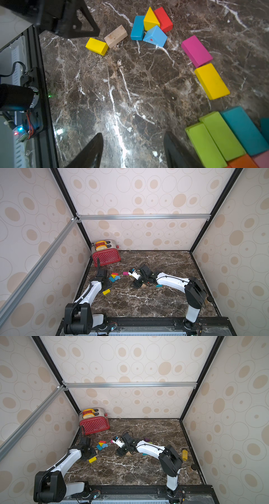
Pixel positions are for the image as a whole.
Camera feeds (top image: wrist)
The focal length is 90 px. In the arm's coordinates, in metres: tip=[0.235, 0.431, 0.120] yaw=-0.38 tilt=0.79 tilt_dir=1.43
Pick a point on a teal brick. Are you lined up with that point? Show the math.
Teal brick: pixel (244, 129)
Going straight down, the gripper lands at: (146, 125)
Gap right in the image: about 0.154 m
Gap up in the image: about 0.001 m
Image right, in the arm's axes = (cos(yaw), sin(yaw)) = (cos(-0.38), sin(-0.38)) = (0.929, -0.371)
Image up, in the arm's axes = (-sin(yaw), cos(yaw)) = (0.371, 0.929)
Move = gap right * image right + gap up * image up = 0.154 * (0.929, -0.371) + 0.001 * (0.371, 0.929) = (0.143, -0.056) m
New position = tip + move = (0.235, 0.431) + (0.143, -0.056) = (0.378, 0.375) m
Distance to move = sqrt(0.143^2 + (-0.056)^2) = 0.154 m
Lined up (within 0.02 m)? 0.154 >= 0.02, so no
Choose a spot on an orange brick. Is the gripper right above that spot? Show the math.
Orange brick: pixel (243, 162)
Going straight down, the gripper lands at: (146, 125)
Gap right in the image: about 0.141 m
Gap up in the image: about -0.040 m
Image right, in the arm's axes = (cos(yaw), sin(yaw)) = (cos(-0.38), sin(-0.38)) = (0.929, -0.371)
Image up, in the arm's axes = (-sin(yaw), cos(yaw)) = (0.371, 0.929)
Move = gap right * image right + gap up * image up = 0.141 * (0.929, -0.371) + (-0.040) * (0.371, 0.929) = (0.116, -0.089) m
New position = tip + move = (0.235, 0.431) + (0.116, -0.089) = (0.351, 0.342) m
Distance to move = sqrt(0.116^2 + (-0.089)^2) = 0.146 m
Lined up (within 0.02 m)? 0.146 >= 0.02, so no
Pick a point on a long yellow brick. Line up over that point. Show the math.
Long yellow brick: pixel (211, 81)
Going straight down, the gripper lands at: (146, 125)
Gap right in the image: about 0.124 m
Gap up in the image: about 0.075 m
Image right, in the arm's axes = (cos(yaw), sin(yaw)) = (cos(-0.38), sin(-0.38)) = (0.929, -0.371)
Image up, in the arm's axes = (-sin(yaw), cos(yaw)) = (0.371, 0.929)
Move = gap right * image right + gap up * image up = 0.124 * (0.929, -0.371) + 0.075 * (0.371, 0.929) = (0.143, 0.024) m
New position = tip + move = (0.235, 0.431) + (0.143, 0.024) = (0.378, 0.455) m
Distance to move = sqrt(0.143^2 + 0.024^2) = 0.145 m
Lined up before the move (within 0.02 m)? 0.145 >= 0.02, so no
